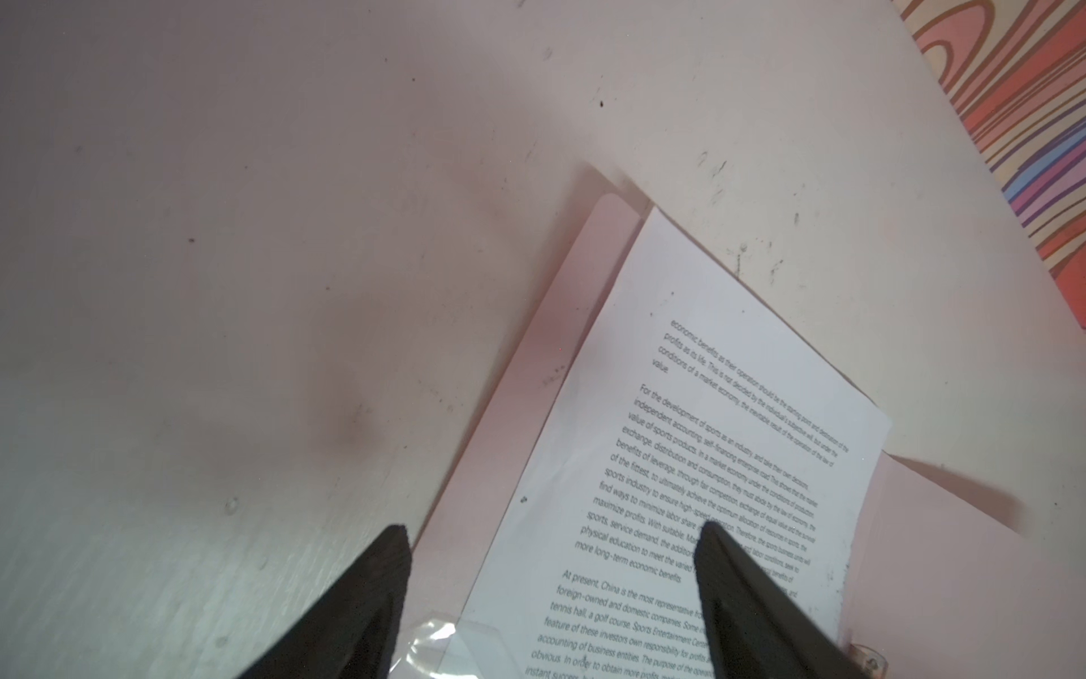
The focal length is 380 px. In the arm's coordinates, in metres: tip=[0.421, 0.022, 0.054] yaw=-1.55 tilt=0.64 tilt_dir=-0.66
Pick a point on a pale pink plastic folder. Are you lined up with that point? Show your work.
Pale pink plastic folder: pixel (963, 606)
Where the gripper would land, going straight down: (491, 492)
Error right in the image ≈ 0.366 m
Error up in the image ≈ -0.141 m
Image right, in the arm's axes = (cos(yaw), sin(yaw)) = (cos(-1.55), sin(-1.55)) = (0.021, -1.000)
Image up, in the arm's axes = (-sin(yaw), cos(yaw)) = (1.000, 0.021)
Move = error right × image right + error up × image up = 0.366 × (0.021, -1.000) + (-0.141) × (1.000, 0.021) = (-0.133, -0.369) m
Target = tip + move = (0.421, 0.022) + (-0.133, -0.369) = (0.288, -0.347) m
Length of the move = √((-0.133)² + (-0.369)²) = 0.392 m
Lined up (within 0.02 m)? 0.392 ≥ 0.02, so no
